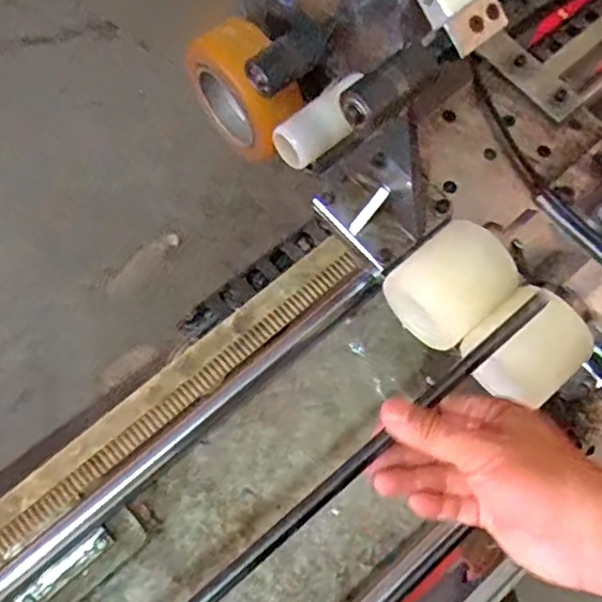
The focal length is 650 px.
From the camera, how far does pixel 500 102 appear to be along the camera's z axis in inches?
28.03

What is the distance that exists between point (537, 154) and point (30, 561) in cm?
66.0

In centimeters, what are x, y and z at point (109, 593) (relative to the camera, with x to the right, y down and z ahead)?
(-18.3, 28.0, 61.3)

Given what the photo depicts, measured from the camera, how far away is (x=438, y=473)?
1.314 feet

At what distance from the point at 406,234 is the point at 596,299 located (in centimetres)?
20.6

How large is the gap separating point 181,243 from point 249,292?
66.8 cm

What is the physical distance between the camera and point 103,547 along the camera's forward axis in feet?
2.03

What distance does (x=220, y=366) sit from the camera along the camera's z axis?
70.3 centimetres

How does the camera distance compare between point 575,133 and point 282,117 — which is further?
point 575,133

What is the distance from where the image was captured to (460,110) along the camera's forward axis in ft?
2.30

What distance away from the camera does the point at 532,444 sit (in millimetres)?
343

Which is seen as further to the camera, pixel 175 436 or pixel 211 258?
pixel 211 258

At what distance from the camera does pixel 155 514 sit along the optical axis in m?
0.64

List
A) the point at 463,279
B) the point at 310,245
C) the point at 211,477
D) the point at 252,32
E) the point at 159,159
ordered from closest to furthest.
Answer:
the point at 463,279 < the point at 252,32 < the point at 211,477 < the point at 310,245 < the point at 159,159

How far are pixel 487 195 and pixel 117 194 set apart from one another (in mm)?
1093

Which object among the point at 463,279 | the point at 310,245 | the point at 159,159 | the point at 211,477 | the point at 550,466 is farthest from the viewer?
the point at 159,159

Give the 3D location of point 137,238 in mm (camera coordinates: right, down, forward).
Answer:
(-398, -152, 1584)

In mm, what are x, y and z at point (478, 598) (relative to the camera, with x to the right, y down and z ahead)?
(171, 286, 617)

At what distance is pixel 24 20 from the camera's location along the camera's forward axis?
168.7 cm

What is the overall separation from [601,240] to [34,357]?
1.32 m

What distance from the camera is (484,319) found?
454mm

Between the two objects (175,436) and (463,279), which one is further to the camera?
(175,436)

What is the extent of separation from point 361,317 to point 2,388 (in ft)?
3.67
